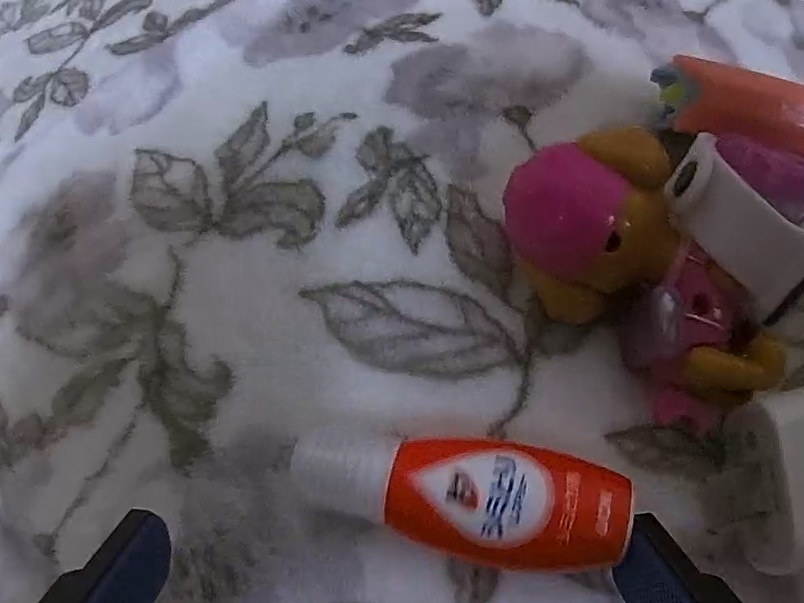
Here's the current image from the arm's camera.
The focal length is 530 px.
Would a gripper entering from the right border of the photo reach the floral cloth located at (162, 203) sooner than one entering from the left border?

No

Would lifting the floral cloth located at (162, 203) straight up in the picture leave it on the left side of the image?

Yes

